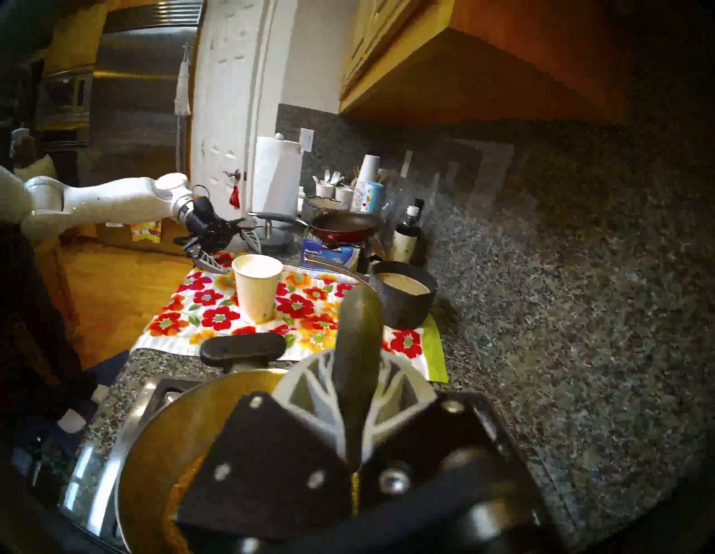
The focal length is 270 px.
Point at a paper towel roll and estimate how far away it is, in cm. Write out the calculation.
Pixel: (279, 158)
Endpoints: (254, 171), (300, 176)
Size in pixels = √((300 - 254)² + (176 - 171)²) = 46 px
Actual size ≈ 15.0 cm
Depth = focal length · actual size / size in pixels = 270 · 15.0 / 46 = 88.0 cm
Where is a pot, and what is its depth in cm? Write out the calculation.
Pixel: (405, 310)
Endpoints: (309, 254), (429, 309)
Size in pixels = √((429 - 309)² + (309 - 254)²) = 132 px
Actual size ≈ 27.5 cm
Depth = focal length · actual size / size in pixels = 270 · 27.5 / 132 = 56.2 cm
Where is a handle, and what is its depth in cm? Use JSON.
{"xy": [311, 258], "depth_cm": 55.7}
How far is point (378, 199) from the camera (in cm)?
100.3
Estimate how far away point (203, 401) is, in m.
0.219
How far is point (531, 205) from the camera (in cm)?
44.3
